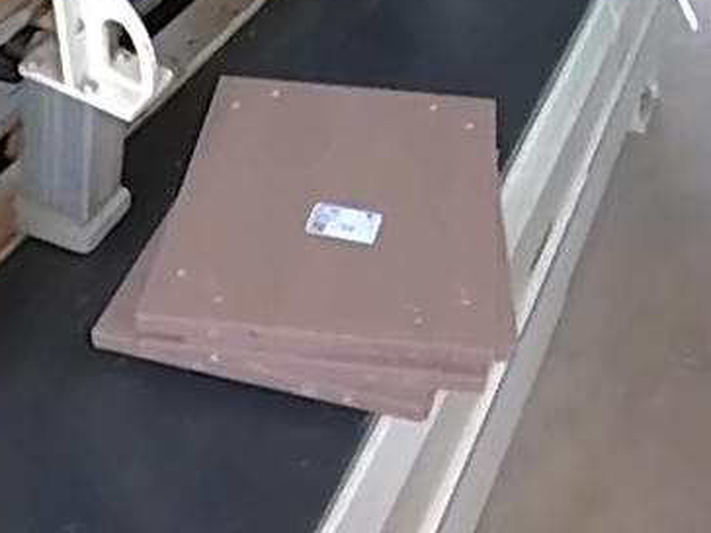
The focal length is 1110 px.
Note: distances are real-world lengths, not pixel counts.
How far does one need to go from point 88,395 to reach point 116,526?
0.121 metres

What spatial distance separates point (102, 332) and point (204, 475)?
16.5 centimetres

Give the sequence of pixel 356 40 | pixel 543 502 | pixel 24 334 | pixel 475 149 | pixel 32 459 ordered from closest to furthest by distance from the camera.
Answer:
pixel 32 459
pixel 24 334
pixel 475 149
pixel 356 40
pixel 543 502

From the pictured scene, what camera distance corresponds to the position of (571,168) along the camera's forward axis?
1.640m

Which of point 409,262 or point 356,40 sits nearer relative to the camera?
point 409,262

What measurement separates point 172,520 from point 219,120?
1.399 feet

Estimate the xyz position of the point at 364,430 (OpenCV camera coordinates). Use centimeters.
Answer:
(0.7, 13.4, 91.1)

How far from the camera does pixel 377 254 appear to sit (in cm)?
94.6

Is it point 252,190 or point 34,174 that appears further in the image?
point 252,190

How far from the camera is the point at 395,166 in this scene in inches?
40.59

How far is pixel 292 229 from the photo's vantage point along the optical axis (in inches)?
38.13

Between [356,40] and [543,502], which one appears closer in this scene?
[356,40]

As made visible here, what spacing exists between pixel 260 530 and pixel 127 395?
0.525 ft

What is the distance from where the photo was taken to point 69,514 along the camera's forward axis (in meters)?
0.807

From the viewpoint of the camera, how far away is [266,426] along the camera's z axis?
35.08 inches

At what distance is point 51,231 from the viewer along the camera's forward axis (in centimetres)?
94.2

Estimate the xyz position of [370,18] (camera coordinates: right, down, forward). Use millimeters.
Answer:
(20, -350, 1564)

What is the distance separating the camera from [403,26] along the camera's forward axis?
159.5cm

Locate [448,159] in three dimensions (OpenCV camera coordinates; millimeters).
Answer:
(87, -101, 1047)

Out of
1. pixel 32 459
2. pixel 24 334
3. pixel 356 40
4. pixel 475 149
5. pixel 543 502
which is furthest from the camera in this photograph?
pixel 543 502

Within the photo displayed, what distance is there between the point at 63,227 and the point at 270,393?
224 millimetres

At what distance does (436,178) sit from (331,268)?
0.491ft

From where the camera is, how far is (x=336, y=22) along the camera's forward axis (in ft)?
5.106
